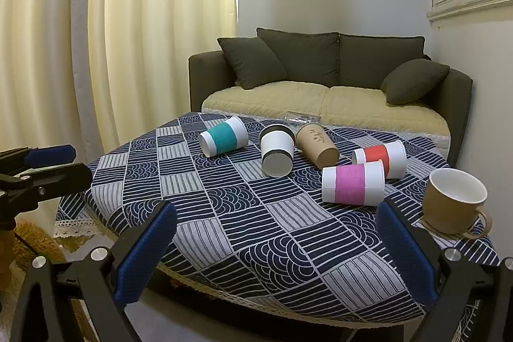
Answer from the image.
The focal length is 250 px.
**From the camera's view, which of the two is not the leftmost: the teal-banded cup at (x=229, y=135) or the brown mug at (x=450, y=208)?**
The brown mug

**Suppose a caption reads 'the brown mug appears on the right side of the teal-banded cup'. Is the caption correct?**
Yes

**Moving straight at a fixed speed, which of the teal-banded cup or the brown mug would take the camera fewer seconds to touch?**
The brown mug

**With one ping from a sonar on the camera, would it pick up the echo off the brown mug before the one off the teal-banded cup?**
Yes

